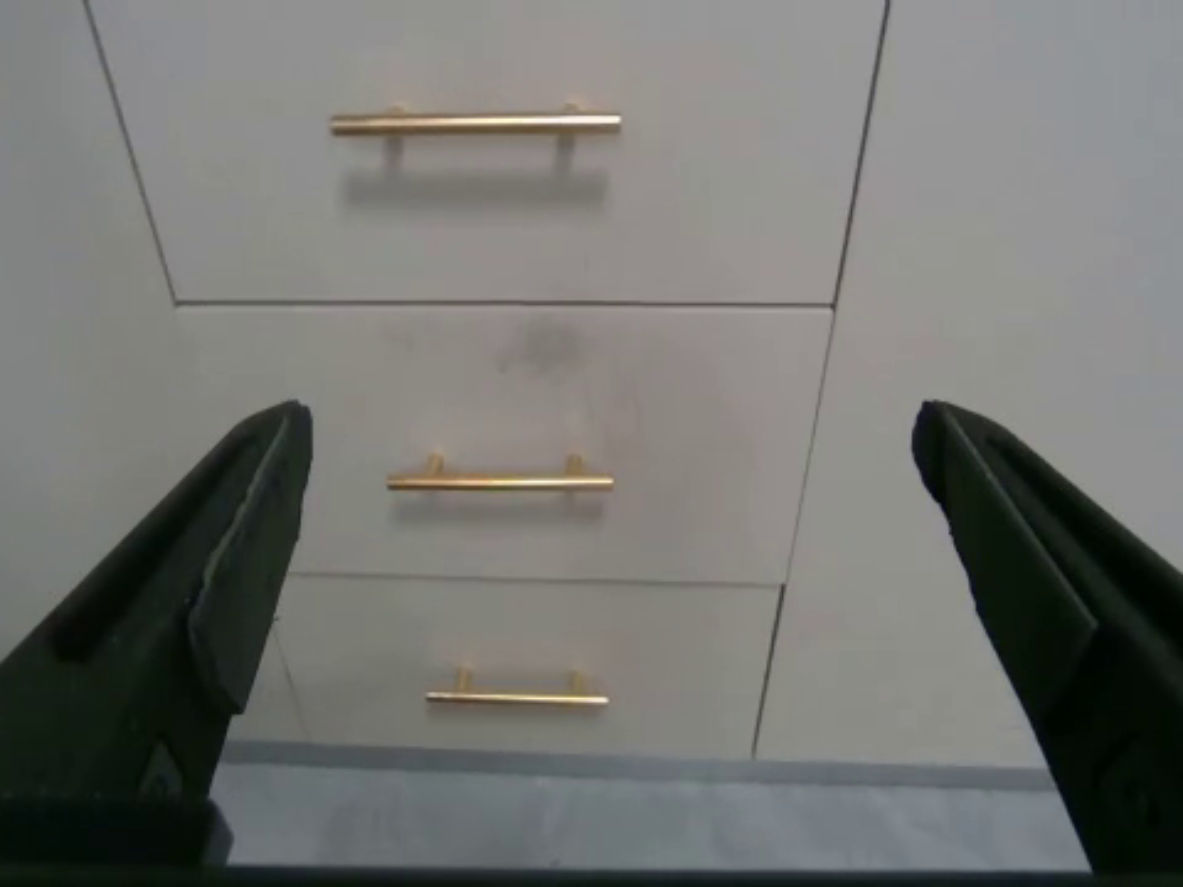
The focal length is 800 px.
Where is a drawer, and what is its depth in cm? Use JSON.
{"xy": [678, 210], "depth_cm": 47.6}
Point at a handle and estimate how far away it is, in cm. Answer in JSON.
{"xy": [575, 481], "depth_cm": 57.5}
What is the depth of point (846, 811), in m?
0.747
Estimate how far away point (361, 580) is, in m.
0.670
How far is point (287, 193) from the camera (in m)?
0.477
